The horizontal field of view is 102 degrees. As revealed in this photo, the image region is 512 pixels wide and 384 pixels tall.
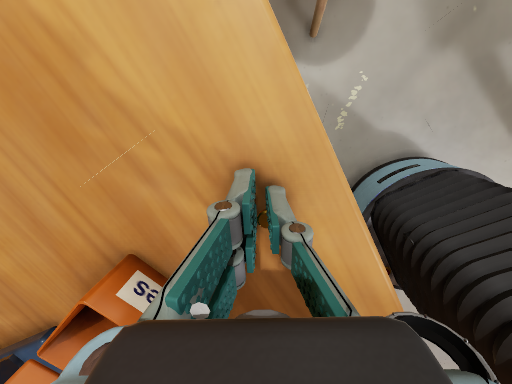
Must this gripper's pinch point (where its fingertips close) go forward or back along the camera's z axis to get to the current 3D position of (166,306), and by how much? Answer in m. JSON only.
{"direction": "back", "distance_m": 0.079}

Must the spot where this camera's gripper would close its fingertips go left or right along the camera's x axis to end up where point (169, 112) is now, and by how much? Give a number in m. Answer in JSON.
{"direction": "left", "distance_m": 0.059}

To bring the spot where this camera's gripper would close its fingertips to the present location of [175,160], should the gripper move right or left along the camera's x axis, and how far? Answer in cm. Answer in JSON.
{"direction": "left", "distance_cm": 6.0}

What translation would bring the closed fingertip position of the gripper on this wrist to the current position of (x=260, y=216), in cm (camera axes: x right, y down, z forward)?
(0.0, 0.6, 1.7)

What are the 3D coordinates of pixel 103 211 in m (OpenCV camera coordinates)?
(-0.122, 0.016, 0.166)

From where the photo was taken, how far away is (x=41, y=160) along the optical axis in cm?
15.4

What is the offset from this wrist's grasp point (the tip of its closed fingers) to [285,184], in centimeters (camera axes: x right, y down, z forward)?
(1.7, -1.7, 1.2)

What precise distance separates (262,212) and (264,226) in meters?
0.01

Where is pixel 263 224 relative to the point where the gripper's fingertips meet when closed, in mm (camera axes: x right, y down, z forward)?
(2, 12, 19)

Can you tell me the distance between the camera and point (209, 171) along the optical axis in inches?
5.75

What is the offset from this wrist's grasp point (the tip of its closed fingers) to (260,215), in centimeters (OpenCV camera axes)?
(0.0, 0.6, 1.7)

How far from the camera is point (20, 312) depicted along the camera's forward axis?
0.22 m

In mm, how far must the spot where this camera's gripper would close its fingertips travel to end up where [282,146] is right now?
43

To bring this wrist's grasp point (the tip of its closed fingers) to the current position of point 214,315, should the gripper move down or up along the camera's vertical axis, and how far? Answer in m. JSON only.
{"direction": "down", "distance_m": 0.034}

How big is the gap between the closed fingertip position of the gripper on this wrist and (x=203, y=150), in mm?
56

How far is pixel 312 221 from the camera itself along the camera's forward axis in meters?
0.15

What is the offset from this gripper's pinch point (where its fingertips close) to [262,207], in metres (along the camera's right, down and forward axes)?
(0.002, 0.000, 0.020)

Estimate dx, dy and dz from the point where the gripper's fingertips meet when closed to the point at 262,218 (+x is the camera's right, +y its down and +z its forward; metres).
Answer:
(0.001, 0.008, 0.018)
